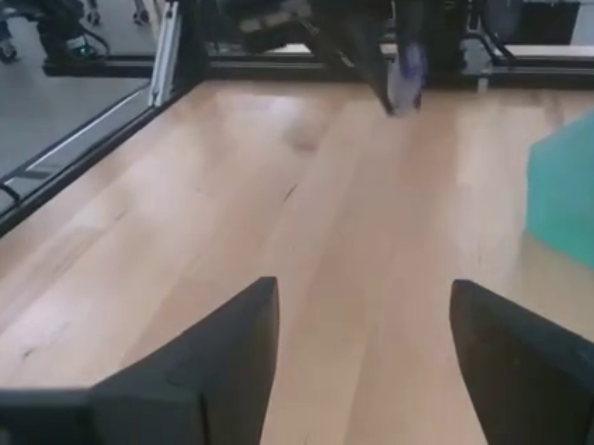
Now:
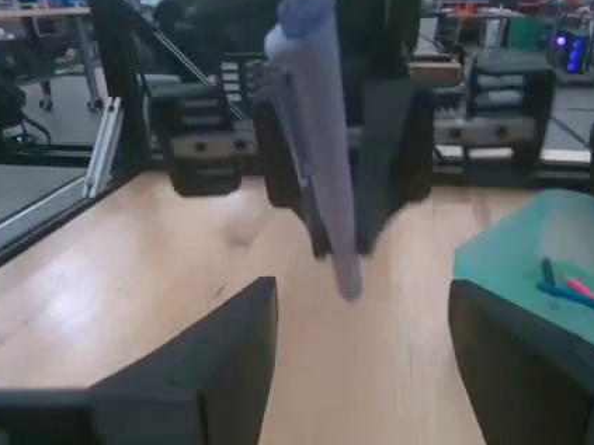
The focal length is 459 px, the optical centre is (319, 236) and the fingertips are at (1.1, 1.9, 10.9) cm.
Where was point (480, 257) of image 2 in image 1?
[556, 156]
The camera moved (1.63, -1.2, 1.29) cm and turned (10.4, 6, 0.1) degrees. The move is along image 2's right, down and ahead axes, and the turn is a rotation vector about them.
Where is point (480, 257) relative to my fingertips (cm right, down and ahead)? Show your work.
Match in image 1: (556, 156)
Lens distortion: small
Without the rotation = (556, 156) rotated by (-10.4, -6, -0.1) degrees = (495, 242)
Parallax in x = 495 - 480 = 15 px
Pixels from centre = 495 - 319 = 176 px
Depth = (focal length · move right - pixels from centre · move ahead) / parallax = (459 · 1.63 - 176 · 1.29) / 15 = (748.17 - 227.04) / 15 = 521.13 / 15 = 34.7 cm
Right of the camera = (x - centre x) · depth / focal length = (480 - 319) · 34.7 / 459 = 12.2 cm
Down from the camera = (y - centre y) · depth / focal length = (257 - 236) · 34.7 / 459 = 1.6 cm
Offset = (right, down, depth) - fingertips = (12.2, 1.6, 34.7) - (1.1, 1.9, 10.9) = (11.1, -0.3, 23.8) cm
Between the fingers? no
